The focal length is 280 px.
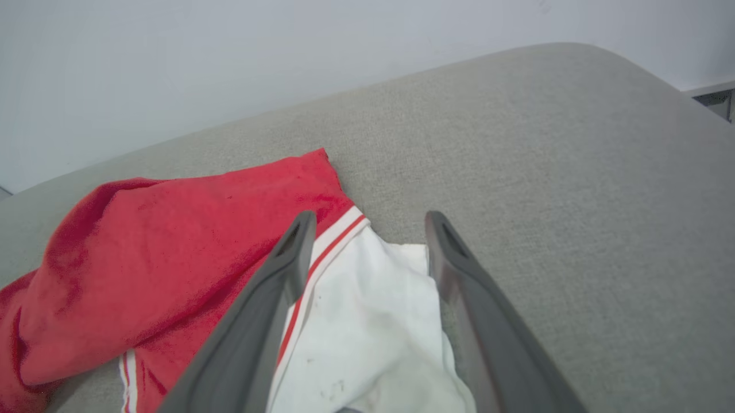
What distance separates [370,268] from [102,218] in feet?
0.687

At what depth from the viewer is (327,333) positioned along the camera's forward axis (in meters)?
0.154

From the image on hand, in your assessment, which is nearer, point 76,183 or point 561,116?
point 561,116

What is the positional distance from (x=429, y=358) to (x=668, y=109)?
11.77 inches

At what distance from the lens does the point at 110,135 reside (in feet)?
2.061

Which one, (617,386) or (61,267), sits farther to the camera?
(61,267)

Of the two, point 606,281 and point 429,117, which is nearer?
point 606,281

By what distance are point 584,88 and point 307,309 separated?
328 mm

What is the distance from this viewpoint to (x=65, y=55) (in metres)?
0.497

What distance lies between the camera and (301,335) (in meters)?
0.157

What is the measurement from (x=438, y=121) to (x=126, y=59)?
61.1cm

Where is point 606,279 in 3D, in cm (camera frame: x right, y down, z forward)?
(13.9, 4.4, 15.6)

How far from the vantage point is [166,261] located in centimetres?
18.0

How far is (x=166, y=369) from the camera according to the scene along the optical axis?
0.154 m

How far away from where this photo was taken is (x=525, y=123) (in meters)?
0.252

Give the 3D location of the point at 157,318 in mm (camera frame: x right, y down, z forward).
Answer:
(-123, 68, 159)

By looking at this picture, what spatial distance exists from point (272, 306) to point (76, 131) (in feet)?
2.850

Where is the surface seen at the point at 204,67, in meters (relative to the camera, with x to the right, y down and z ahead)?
(-0.314, -0.261, 0.533)

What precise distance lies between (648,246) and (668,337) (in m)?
0.054

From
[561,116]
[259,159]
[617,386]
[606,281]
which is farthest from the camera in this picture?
[259,159]

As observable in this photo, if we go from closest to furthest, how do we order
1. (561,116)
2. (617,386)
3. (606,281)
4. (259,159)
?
(617,386)
(606,281)
(561,116)
(259,159)

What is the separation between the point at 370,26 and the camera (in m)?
0.499

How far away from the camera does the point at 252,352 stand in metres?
0.060
